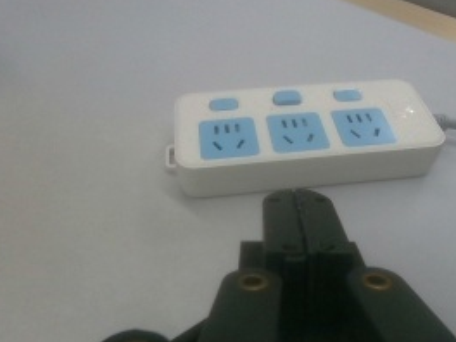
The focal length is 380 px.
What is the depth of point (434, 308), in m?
0.19
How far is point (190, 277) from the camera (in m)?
0.20
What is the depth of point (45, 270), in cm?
20.1
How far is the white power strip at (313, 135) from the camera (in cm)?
23.7
